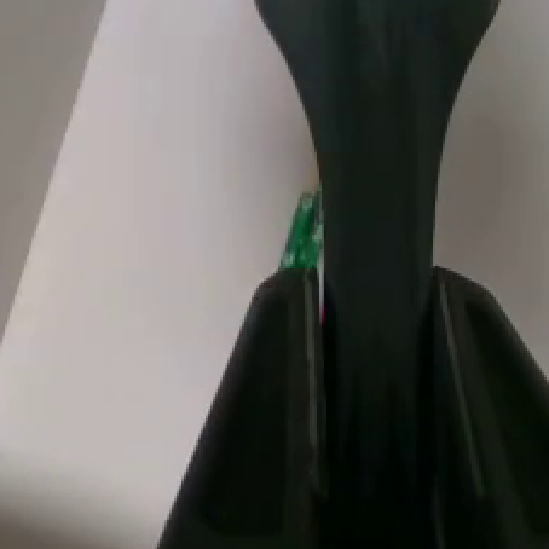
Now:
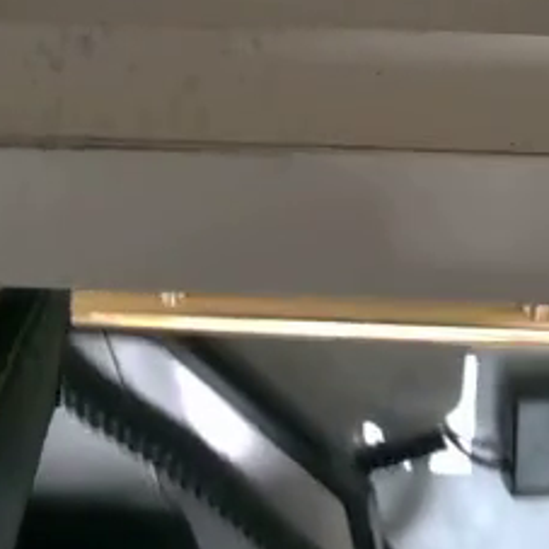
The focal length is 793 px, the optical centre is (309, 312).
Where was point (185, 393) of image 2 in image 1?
out of view
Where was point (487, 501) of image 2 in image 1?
out of view
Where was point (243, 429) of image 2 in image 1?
out of view
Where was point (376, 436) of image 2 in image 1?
out of view
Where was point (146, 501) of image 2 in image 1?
out of view
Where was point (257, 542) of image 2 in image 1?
out of view
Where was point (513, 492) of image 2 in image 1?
out of view
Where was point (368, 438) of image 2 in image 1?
out of view
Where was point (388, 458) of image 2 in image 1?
out of view
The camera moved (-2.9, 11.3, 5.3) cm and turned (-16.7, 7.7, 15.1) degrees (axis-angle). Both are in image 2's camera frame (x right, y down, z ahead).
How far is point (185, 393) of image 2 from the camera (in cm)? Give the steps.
Same point in image 1: out of view, so can't triangulate
Depth by eye ≈ 44.4 cm
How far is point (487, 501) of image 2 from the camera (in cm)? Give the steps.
Same point in image 1: out of view, so can't triangulate
Depth by eye ≈ 75.5 cm
